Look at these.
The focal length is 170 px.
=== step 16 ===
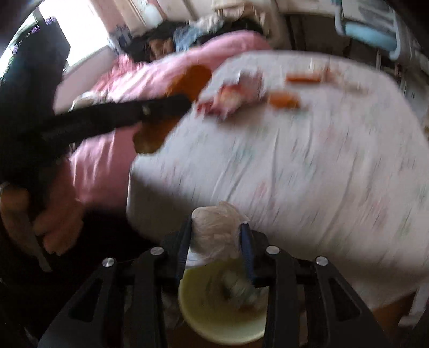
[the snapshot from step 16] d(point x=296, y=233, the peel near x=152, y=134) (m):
0.14
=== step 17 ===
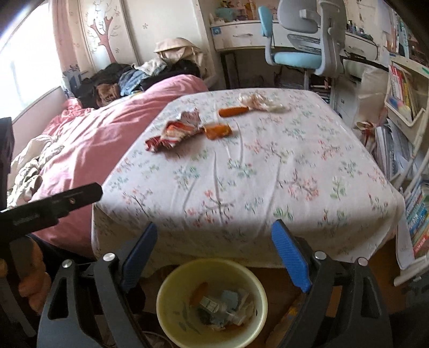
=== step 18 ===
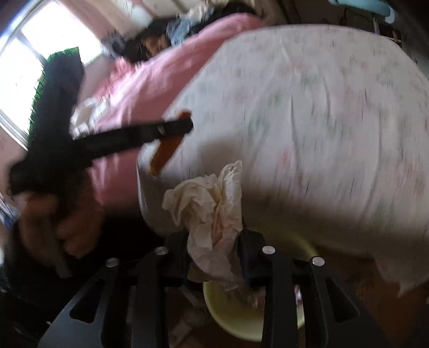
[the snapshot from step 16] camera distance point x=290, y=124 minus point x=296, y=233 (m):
0.08
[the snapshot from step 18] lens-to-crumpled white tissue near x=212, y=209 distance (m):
0.10
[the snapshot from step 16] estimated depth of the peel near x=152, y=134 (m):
0.11
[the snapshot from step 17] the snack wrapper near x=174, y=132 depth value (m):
0.29
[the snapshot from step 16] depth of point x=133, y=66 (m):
0.89
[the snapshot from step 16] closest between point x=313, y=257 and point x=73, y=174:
point x=313, y=257
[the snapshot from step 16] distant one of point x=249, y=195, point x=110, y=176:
point x=110, y=176
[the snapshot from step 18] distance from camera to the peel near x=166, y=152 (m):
0.14
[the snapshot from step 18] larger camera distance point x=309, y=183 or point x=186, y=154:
point x=186, y=154
